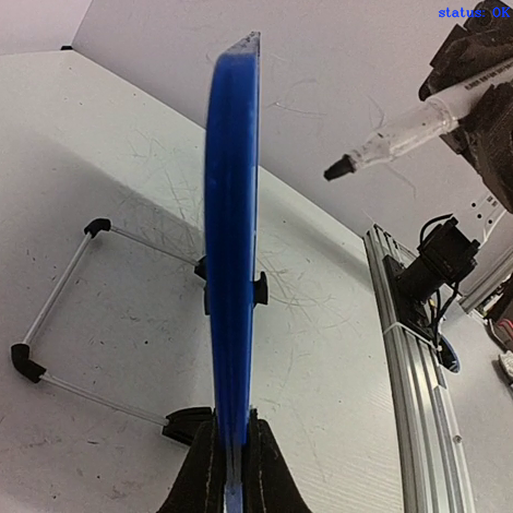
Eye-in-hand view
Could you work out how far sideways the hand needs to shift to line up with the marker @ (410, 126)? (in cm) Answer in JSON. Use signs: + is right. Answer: {"right_cm": 4}
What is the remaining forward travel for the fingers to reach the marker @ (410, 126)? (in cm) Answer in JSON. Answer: {"estimate_cm": 2}
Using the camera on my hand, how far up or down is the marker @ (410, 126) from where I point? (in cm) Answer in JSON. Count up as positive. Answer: {"up_cm": 8}
